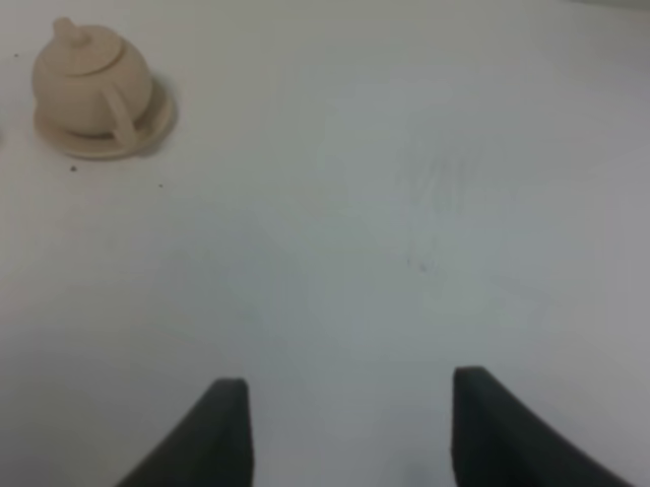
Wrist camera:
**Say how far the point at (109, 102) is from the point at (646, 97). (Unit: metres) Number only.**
0.450

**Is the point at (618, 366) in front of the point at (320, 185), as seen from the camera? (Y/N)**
Y

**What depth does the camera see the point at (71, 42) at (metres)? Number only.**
0.427

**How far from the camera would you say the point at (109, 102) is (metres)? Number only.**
0.437

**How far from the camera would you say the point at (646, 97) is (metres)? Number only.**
0.544

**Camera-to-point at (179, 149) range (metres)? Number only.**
0.490

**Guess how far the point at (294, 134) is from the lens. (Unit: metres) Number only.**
0.506

